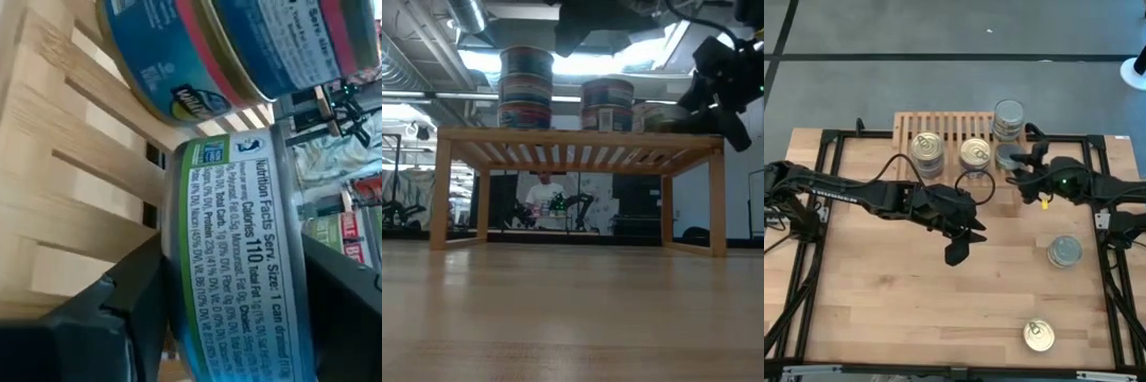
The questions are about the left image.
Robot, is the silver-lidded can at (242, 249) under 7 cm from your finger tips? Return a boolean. True
